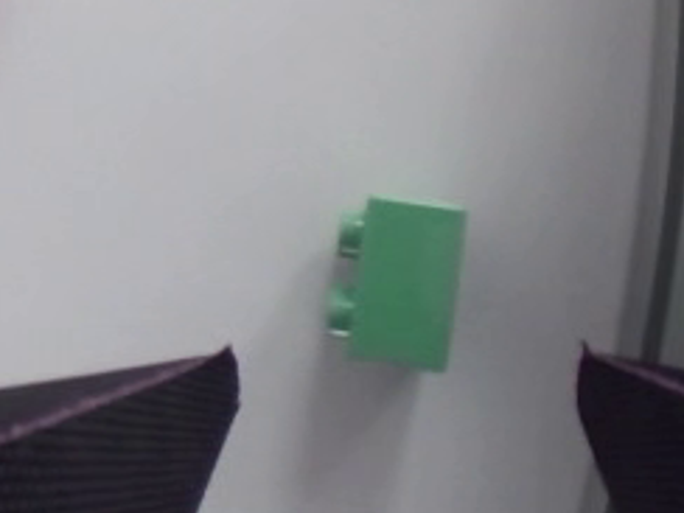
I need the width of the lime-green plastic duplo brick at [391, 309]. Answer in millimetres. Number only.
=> 18
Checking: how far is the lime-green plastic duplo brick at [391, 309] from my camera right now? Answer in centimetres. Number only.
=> 11.6
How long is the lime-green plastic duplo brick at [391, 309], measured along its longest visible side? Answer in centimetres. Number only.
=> 2.9
